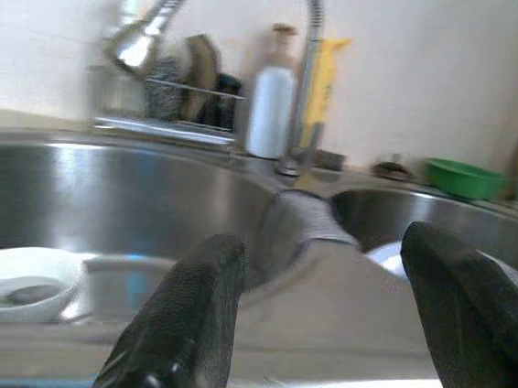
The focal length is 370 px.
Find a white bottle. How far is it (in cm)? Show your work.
Pixel: (273, 98)
Endpoints: (263, 157), (285, 25)
Size in the image = √((285 - 263)² + (157 - 25)²) = 134 px
Real size ≈ 19.2 cm
Distance = focal length · real size / size in the image = 370 · 19.2 / 134 = 53.0 cm
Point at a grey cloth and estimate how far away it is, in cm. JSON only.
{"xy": [297, 219], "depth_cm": 37.7}
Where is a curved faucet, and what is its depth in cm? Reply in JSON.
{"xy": [133, 49], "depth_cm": 30.9}
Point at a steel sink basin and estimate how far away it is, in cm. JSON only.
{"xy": [391, 206], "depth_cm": 58.8}
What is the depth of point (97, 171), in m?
0.48
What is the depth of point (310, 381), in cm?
15.4
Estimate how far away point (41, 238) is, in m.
0.46
